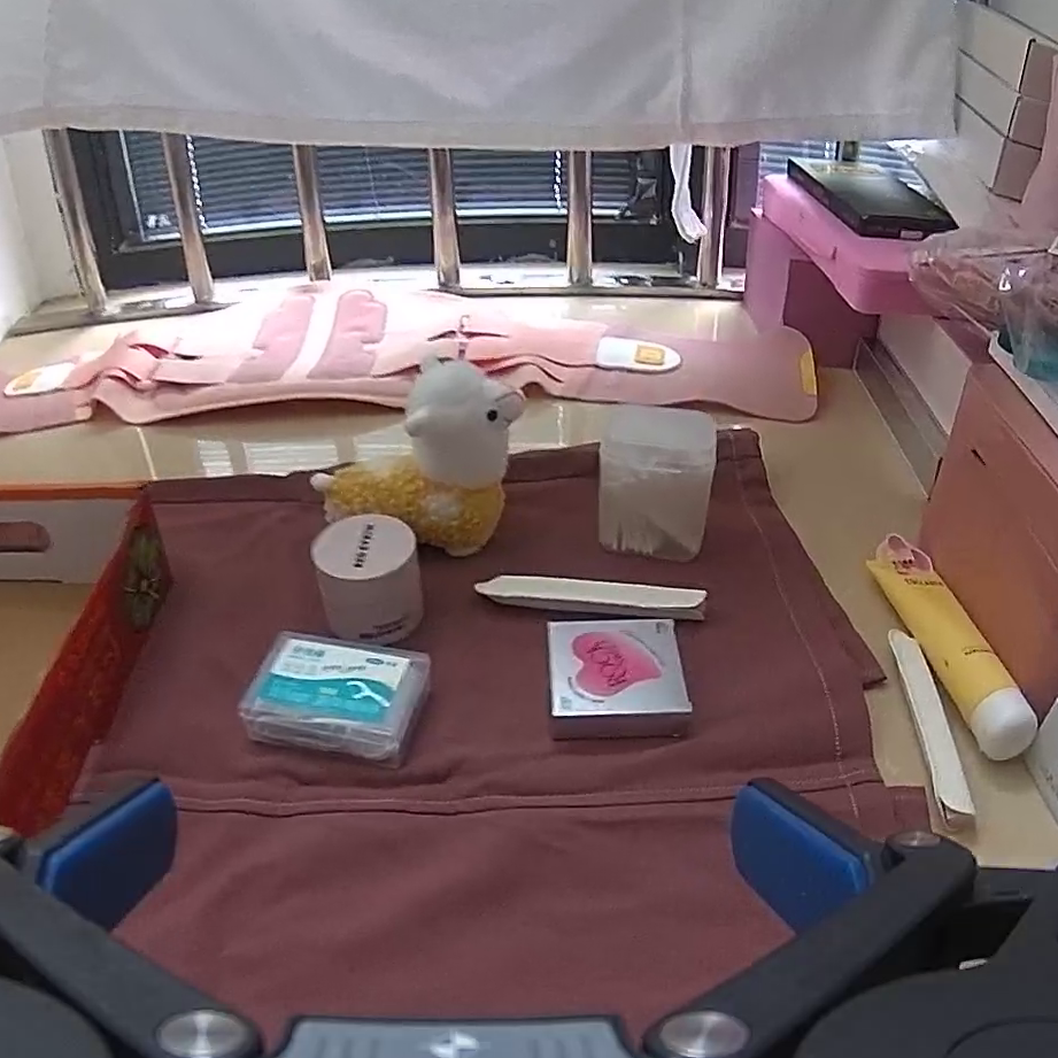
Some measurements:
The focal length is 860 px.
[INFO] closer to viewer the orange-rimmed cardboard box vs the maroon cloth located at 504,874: maroon cloth
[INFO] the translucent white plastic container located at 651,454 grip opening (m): 0.063
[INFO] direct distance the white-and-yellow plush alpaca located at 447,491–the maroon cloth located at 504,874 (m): 0.223
